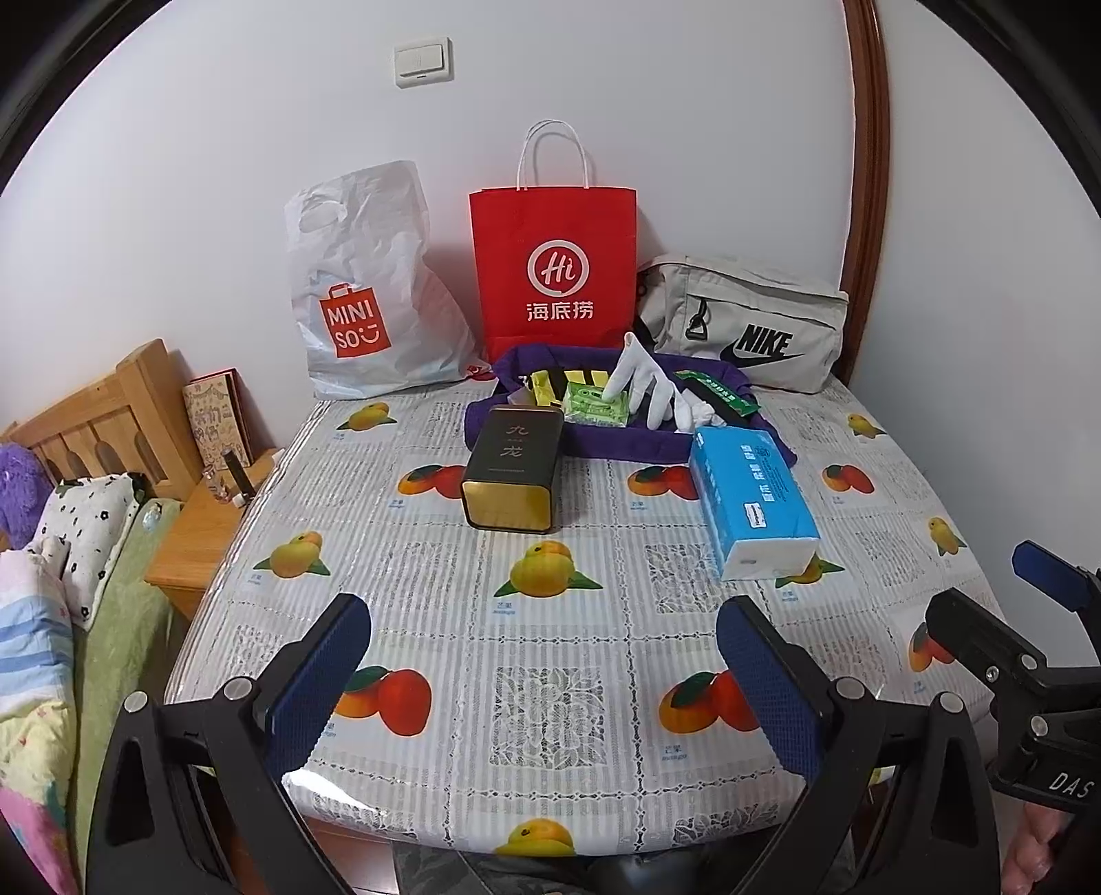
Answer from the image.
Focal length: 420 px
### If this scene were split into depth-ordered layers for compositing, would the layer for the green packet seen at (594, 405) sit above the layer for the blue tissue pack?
No

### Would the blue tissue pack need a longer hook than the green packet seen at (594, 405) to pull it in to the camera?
No

